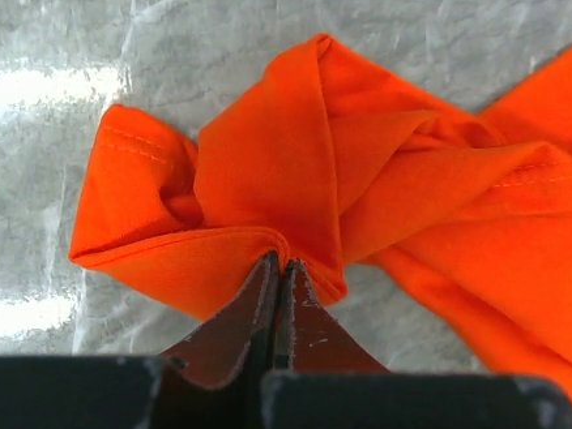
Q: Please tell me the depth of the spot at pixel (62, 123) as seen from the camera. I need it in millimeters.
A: About 177 mm
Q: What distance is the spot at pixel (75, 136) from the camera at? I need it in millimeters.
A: About 179 mm
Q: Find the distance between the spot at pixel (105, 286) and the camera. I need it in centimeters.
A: About 18.9 cm
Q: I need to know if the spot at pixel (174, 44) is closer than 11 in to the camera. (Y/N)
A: Y
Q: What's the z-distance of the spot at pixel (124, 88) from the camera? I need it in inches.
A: About 7.1 in
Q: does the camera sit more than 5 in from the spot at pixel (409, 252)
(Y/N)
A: Y
